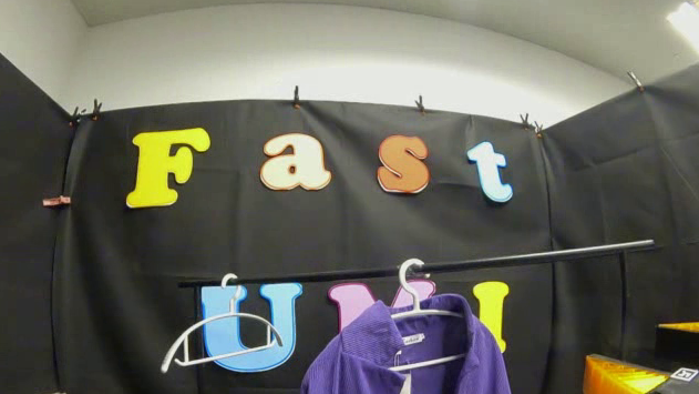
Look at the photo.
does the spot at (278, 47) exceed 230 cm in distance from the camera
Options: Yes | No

No

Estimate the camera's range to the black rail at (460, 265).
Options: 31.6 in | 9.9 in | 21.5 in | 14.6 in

21.5 in

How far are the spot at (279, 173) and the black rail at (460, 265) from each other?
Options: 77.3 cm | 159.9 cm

77.3 cm

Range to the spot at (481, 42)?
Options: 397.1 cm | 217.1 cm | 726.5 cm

217.1 cm

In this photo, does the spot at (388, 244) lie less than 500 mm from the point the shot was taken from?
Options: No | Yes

No

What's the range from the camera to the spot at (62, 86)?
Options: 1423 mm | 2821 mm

1423 mm

